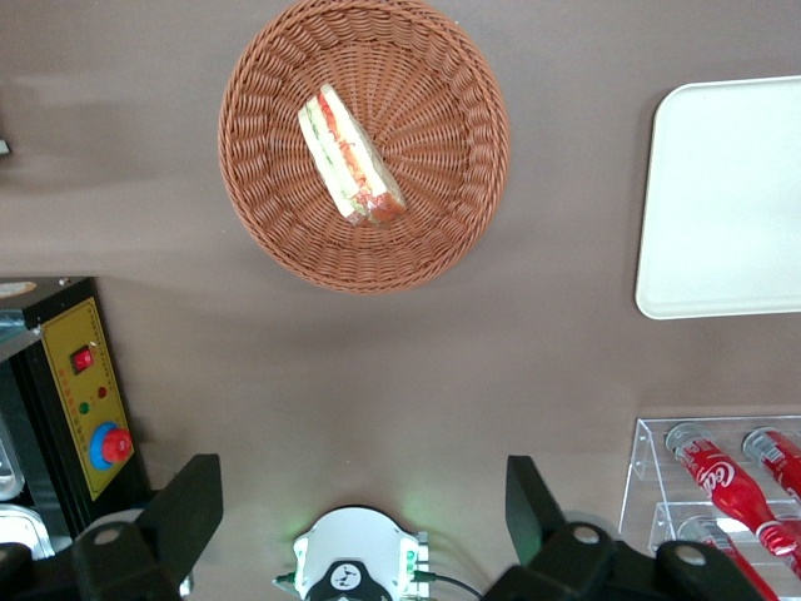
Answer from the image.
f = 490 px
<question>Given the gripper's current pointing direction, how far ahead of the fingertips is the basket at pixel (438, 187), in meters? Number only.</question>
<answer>0.399</answer>
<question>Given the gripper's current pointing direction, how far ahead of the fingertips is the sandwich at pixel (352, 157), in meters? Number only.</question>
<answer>0.308</answer>
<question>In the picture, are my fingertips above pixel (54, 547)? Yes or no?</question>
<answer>yes</answer>
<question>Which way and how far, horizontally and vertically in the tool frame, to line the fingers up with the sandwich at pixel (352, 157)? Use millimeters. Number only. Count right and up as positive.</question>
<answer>-33, 141</answer>
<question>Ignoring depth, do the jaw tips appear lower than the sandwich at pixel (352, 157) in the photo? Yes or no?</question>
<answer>yes</answer>
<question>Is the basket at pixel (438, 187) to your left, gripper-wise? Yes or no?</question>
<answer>no</answer>
